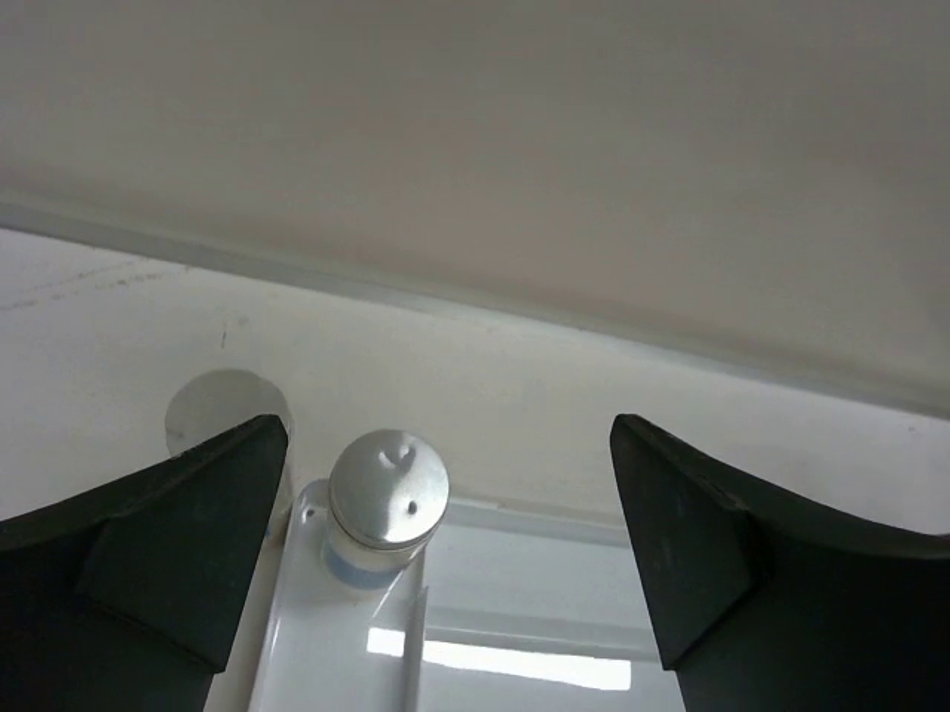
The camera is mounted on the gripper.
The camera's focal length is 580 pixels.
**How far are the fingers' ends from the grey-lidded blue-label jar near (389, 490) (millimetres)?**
135

